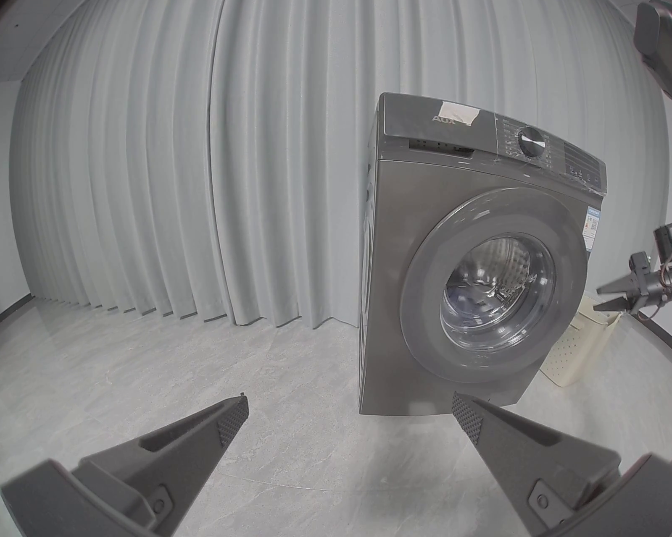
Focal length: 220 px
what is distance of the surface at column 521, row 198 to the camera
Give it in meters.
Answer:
0.347 meters
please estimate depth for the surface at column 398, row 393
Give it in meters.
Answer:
0.553 meters
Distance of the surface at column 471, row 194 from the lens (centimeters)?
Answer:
35.9 centimeters
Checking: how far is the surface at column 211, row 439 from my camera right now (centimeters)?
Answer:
6.1 centimeters
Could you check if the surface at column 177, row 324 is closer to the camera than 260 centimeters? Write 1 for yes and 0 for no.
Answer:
1
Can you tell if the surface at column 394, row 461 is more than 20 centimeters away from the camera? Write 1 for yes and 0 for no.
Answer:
1
